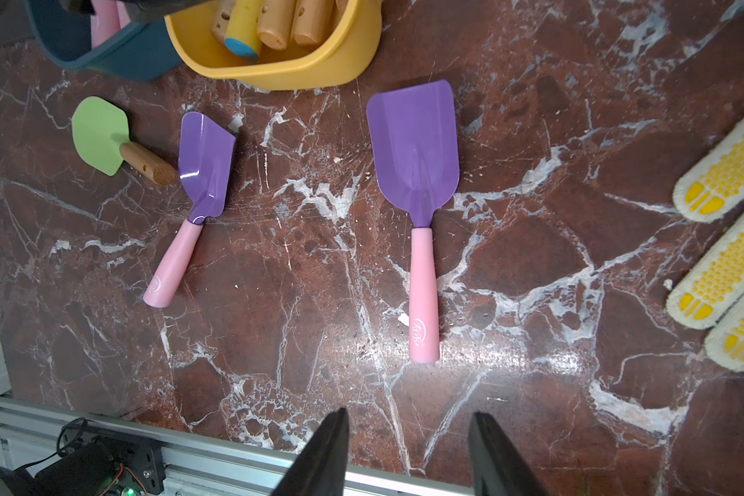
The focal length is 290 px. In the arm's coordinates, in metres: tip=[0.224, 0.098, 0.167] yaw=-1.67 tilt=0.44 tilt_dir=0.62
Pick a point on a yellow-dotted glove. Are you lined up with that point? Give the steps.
Yellow-dotted glove: pixel (722, 289)
Where the gripper would land: (467, 294)
Gap right in the picture ≈ 0.167 m
Gap up in the picture ≈ 0.019 m
Picture right, in the arm's axes = (cos(yaw), sin(yaw)) = (cos(-1.67), sin(-1.67)) = (-0.099, -0.995)
Picture up, in the arm's axes = (-sin(yaw), cos(yaw)) = (0.995, -0.099)
Move = gap right · picture right + gap up · picture up = 0.167 · (-0.099, -0.995) + 0.019 · (0.995, -0.099) = (0.002, -0.168) m
New position = tip + move = (0.224, 0.098) + (0.002, -0.168) = (0.226, -0.070) m
Length of the move = √(0.002² + (-0.168)²) = 0.168 m
Lined up (within 0.02 m)? 0.168 ≥ 0.02, so no
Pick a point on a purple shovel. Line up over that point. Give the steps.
Purple shovel: pixel (206, 142)
Where the gripper would land: (467, 294)
Gap right in the picture ≈ -0.256 m
Gap up in the picture ≈ 0.129 m
Picture right, in the arm's axes = (cos(yaw), sin(yaw)) = (cos(-1.67), sin(-1.67)) = (-0.099, -0.995)
Picture up, in the arm's axes = (-sin(yaw), cos(yaw)) = (0.995, -0.099)
Move = gap right · picture right + gap up · picture up = -0.256 · (-0.099, -0.995) + 0.129 · (0.995, -0.099) = (0.154, 0.242) m
New position = tip + move = (0.224, 0.098) + (0.154, 0.242) = (0.378, 0.340) m
Length of the move = √(0.154² + 0.242²) = 0.287 m
Lined up before the move (within 0.02 m)? 0.287 ≥ 0.02, so no
